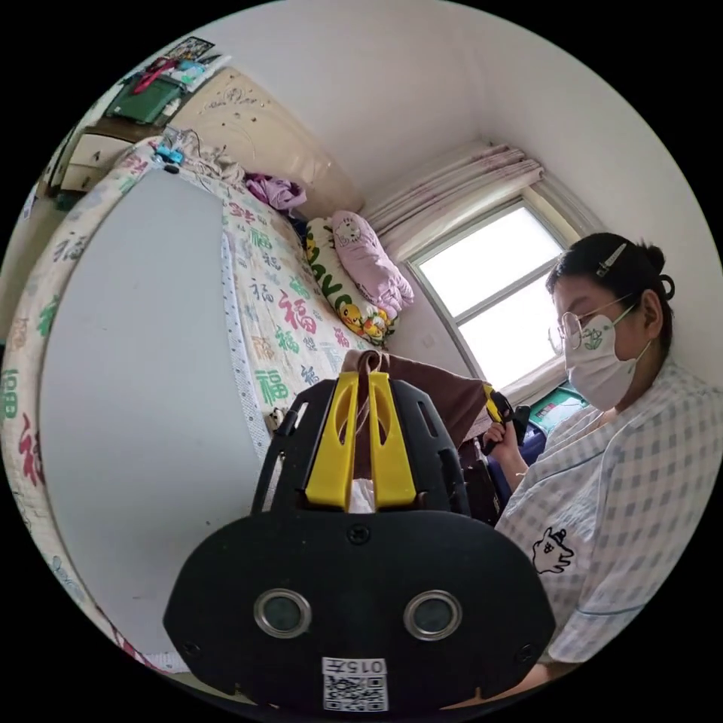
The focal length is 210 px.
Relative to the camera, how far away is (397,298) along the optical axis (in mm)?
1135

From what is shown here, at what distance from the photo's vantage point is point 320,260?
106.4cm

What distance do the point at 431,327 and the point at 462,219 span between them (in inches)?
35.51

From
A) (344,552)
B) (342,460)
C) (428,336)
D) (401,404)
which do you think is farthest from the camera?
(428,336)

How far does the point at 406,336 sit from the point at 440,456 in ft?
4.677

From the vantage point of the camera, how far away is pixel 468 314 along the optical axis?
56.16 inches

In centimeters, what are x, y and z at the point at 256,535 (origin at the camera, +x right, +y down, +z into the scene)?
(-3.0, 4.6, 4.3)

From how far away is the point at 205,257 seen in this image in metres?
0.432

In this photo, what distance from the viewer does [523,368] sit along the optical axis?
49.45 inches

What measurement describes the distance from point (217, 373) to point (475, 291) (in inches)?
65.60

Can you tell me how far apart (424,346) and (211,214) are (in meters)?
1.369

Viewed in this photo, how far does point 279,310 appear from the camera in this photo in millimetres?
631

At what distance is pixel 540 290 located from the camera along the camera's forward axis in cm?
119.7

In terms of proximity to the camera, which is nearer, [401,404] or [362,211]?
[401,404]

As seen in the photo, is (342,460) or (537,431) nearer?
(342,460)

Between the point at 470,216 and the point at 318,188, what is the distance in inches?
47.49

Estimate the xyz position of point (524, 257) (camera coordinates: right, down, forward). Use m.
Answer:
(1.241, -0.862, 1.239)

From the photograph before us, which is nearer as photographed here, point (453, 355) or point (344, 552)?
point (344, 552)

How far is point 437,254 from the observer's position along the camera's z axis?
1.552 metres

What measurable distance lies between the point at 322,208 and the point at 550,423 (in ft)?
6.879

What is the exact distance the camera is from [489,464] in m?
0.787

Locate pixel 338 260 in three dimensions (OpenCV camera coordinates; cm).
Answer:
(-15.3, -59.3, 107.8)

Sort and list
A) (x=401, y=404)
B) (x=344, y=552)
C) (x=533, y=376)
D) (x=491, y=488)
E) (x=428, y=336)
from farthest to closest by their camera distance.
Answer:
(x=428, y=336) → (x=533, y=376) → (x=491, y=488) → (x=401, y=404) → (x=344, y=552)
